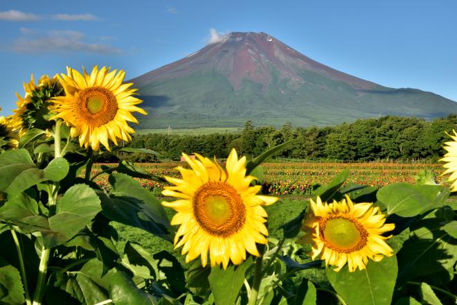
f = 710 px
closest to lens, the point at (x=115, y=211) or the sunflower center disc at pixel (x=219, y=208) ... The sunflower center disc at pixel (x=219, y=208)
further back: the point at (x=31, y=91) or the sunflower at pixel (x=217, y=211) ... The point at (x=31, y=91)
nearer to lens (the point at (x=219, y=229) / the point at (x=40, y=92)) ... The point at (x=219, y=229)
camera depth of the green leaf at pixel (x=412, y=198) ... 1.33 metres
direct distance the green leaf at pixel (x=412, y=198)–the point at (x=219, y=229) ... 0.39 metres
real distance the point at (x=40, y=92) to the sunflower center disc at pixel (x=219, y=208) ... 0.80 metres
